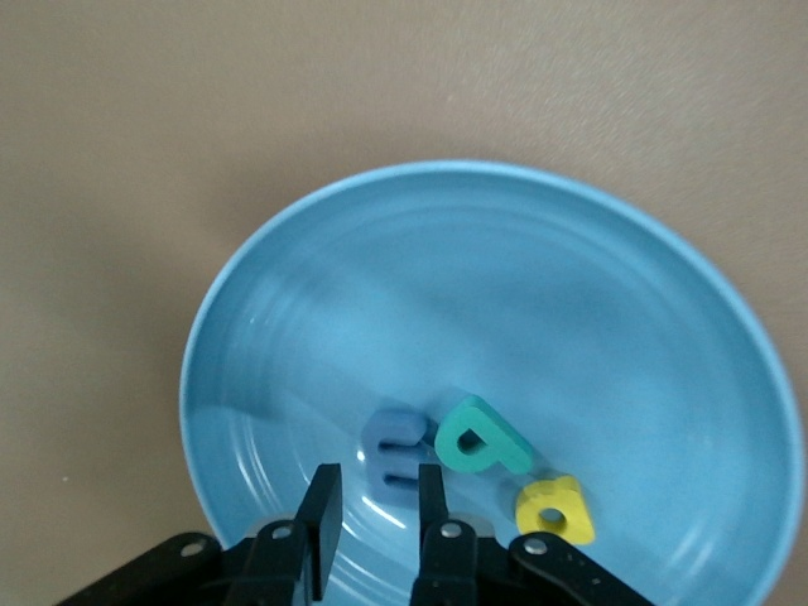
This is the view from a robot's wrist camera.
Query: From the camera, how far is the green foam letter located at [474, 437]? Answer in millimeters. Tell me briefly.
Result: Somewhere near 173mm.
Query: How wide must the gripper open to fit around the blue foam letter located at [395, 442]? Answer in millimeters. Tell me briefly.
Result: Looks like 26mm.
